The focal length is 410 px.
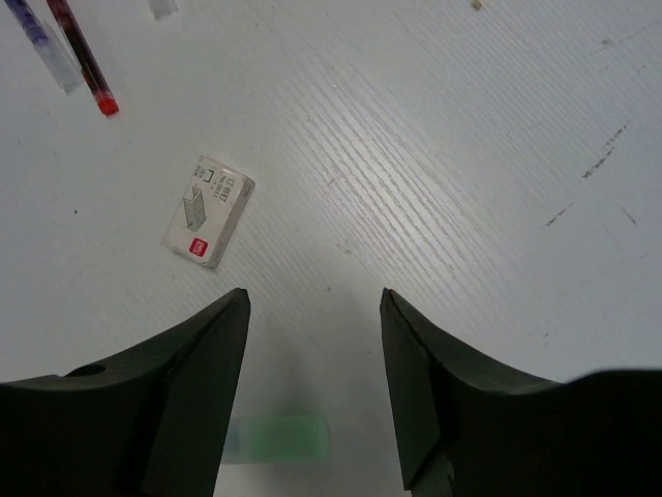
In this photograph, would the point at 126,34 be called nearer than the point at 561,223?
No

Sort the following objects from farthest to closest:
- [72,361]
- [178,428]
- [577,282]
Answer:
1. [72,361]
2. [577,282]
3. [178,428]

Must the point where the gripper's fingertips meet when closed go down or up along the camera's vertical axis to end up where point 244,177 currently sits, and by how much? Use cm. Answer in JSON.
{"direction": "up", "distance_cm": 5.8}

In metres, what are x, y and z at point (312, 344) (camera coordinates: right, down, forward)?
(-0.010, 0.050, 0.227)

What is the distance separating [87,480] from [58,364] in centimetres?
22.5

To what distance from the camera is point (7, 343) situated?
0.24 metres

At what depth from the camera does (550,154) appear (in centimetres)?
22.0

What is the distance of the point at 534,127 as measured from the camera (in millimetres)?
221

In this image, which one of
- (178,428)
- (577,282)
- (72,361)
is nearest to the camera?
(178,428)

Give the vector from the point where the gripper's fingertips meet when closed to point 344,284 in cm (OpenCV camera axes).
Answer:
(1.4, 0.0, 7.7)

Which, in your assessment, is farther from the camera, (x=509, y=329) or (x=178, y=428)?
(x=509, y=329)

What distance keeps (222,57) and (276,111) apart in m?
0.05

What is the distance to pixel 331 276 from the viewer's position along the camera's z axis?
22.7cm

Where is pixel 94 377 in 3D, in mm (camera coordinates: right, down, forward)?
(-42, 22, 70)

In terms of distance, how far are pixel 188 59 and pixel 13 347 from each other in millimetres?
203

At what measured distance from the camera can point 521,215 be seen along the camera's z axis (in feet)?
0.72

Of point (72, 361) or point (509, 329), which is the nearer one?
point (509, 329)

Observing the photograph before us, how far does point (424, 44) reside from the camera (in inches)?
8.97

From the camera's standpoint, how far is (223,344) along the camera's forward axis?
11.7 cm

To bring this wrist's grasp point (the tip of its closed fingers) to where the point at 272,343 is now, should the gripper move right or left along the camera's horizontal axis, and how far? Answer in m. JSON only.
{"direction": "left", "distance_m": 0.027}

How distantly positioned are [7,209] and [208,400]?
0.755ft

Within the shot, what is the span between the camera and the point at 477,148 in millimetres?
223

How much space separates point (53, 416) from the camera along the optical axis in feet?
0.16

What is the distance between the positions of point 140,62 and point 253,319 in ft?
0.55

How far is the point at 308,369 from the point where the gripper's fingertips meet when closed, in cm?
9.1

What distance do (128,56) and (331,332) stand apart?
20.5 centimetres

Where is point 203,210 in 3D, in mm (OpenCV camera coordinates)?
(-69, -24, 218)
